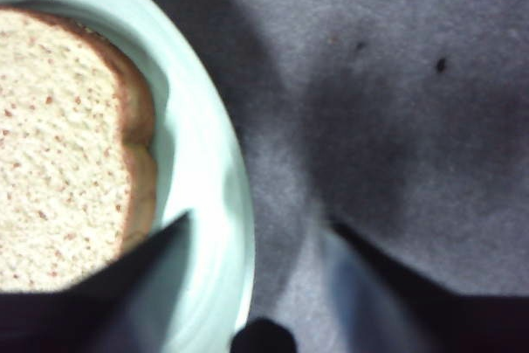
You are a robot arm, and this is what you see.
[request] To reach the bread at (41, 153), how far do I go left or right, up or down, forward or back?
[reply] 8.3 cm left, 1.3 cm up and 2.5 cm forward.
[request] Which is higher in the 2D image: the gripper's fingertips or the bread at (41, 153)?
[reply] The bread at (41, 153).
